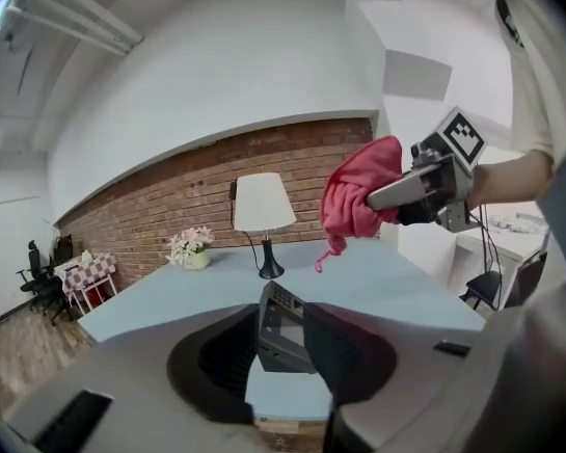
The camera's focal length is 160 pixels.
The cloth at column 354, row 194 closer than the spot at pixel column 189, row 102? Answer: Yes.
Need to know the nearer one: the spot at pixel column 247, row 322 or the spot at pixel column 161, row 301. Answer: The spot at pixel column 247, row 322.
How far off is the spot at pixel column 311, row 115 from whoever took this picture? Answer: 67.0 centimetres.
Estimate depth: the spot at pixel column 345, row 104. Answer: 61.6 centimetres.
